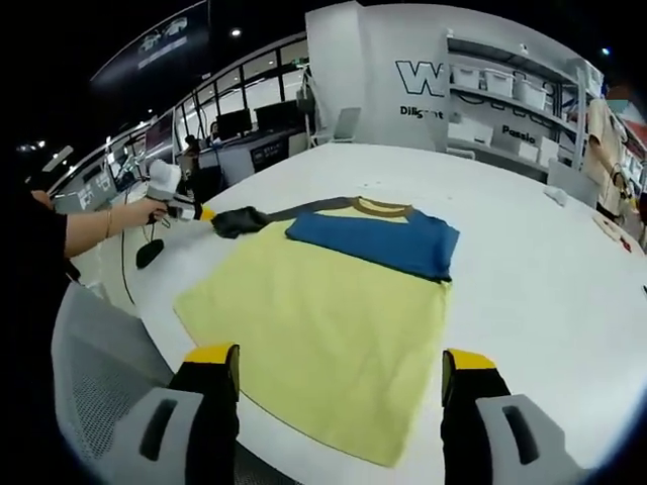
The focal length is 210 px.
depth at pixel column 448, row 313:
9.1 inches
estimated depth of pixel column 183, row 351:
8.3 inches
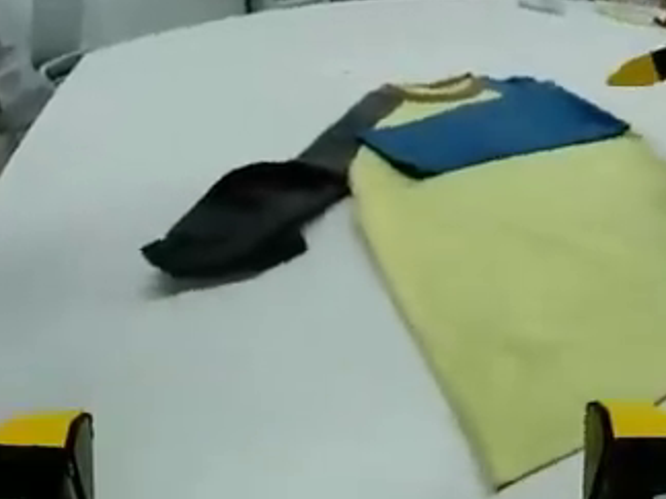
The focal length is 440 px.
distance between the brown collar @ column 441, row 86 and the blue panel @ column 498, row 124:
4.7 inches
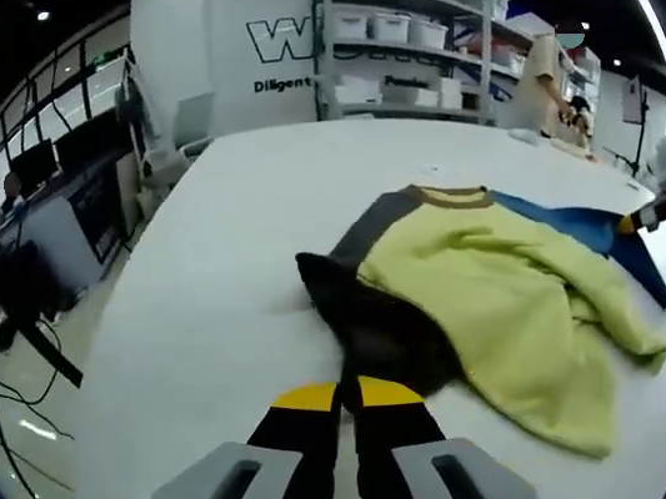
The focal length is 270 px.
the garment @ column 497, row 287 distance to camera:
6.8 inches
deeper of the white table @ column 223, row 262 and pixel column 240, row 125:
pixel column 240, row 125
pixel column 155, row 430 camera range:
4.4 inches
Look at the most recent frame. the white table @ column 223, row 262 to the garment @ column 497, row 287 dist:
9.7 inches
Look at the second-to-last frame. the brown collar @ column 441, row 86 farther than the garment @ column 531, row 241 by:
8.5 inches
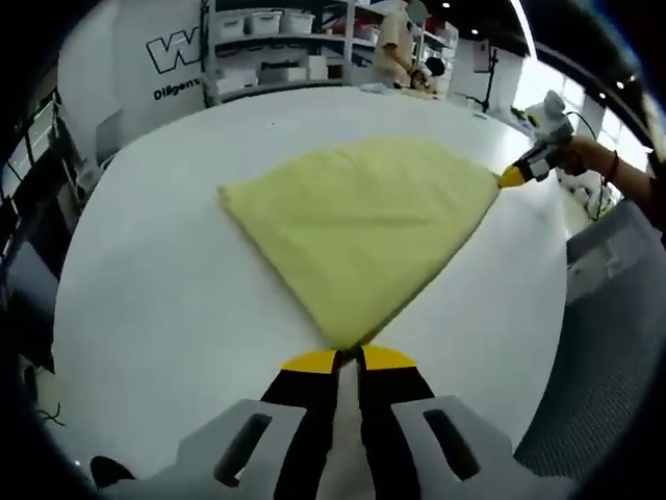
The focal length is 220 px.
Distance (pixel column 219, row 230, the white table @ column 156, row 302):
3.6 inches
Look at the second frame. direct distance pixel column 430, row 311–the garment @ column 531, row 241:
3.8 inches
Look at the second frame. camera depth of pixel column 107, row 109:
21.4 inches
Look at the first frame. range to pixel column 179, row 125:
160.3 inches
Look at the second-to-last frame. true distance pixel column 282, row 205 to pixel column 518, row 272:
11.3 inches
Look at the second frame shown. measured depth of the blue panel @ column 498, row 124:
16.1 inches
